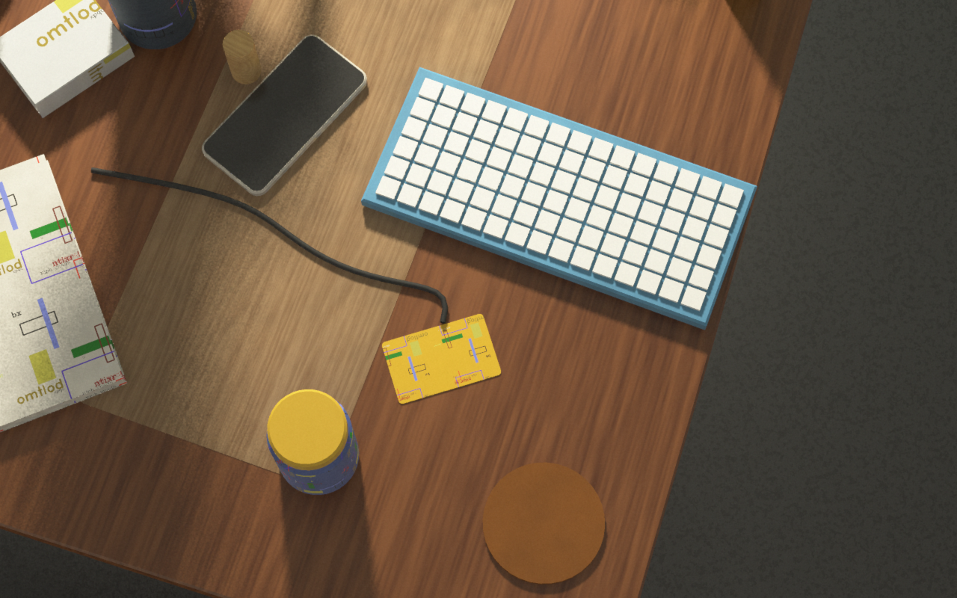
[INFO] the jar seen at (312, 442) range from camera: 1.3 m.
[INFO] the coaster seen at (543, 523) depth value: 1.4 m.
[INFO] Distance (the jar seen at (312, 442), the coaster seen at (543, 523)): 0.2 m.
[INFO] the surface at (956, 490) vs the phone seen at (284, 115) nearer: The phone seen at (284, 115).
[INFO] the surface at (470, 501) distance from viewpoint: 1.4 m.
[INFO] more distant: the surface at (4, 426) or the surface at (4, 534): The surface at (4, 534).
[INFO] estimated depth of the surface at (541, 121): 1.4 m.
